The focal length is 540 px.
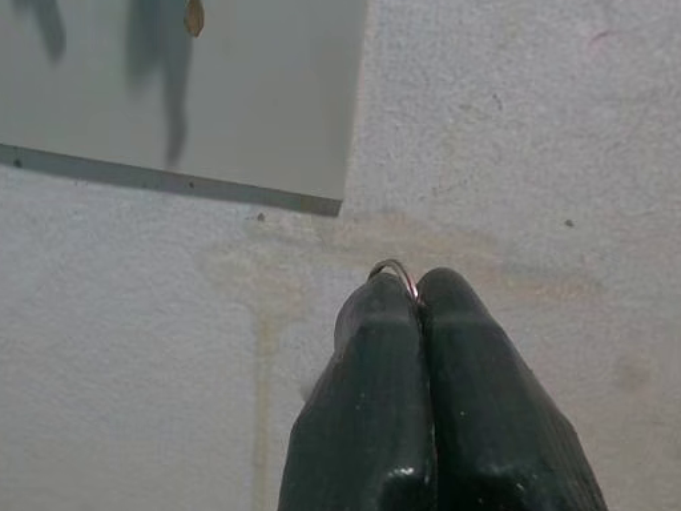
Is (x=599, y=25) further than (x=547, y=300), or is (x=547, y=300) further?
(x=547, y=300)

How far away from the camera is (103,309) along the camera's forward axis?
0.948 feet

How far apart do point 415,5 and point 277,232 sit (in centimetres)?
11.3

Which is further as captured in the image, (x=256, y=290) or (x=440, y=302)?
(x=256, y=290)

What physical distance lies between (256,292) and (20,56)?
14.3cm

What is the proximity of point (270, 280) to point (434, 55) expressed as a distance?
4.97 inches

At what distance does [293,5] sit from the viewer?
0.210 meters

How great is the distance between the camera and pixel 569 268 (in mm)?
239

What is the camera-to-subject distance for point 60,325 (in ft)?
0.980

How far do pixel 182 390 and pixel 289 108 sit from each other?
17.0 centimetres

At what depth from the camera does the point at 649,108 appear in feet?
0.683

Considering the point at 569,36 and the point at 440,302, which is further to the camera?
the point at 569,36

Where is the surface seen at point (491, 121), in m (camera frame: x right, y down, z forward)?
(0.062, -0.055, 0.219)

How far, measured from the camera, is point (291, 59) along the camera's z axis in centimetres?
21.9

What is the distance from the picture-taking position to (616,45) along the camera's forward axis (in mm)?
202

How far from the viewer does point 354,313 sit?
8.3 centimetres

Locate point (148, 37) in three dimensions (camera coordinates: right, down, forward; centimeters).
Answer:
(-7.8, -8.8, 22.4)

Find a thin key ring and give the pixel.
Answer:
(397,270)
